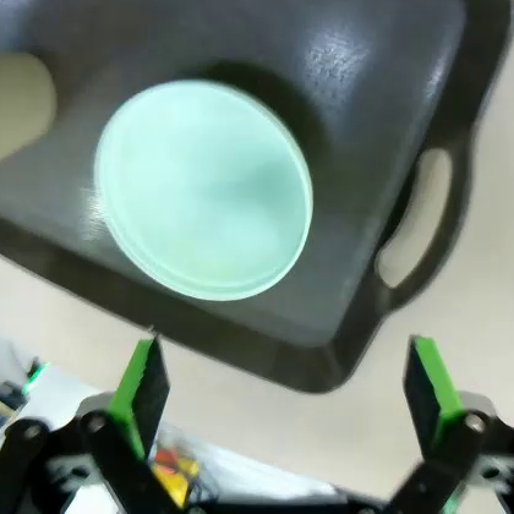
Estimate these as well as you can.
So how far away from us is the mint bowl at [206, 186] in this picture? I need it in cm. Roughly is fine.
26 centimeters.
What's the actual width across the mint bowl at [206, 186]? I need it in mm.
115 millimeters.
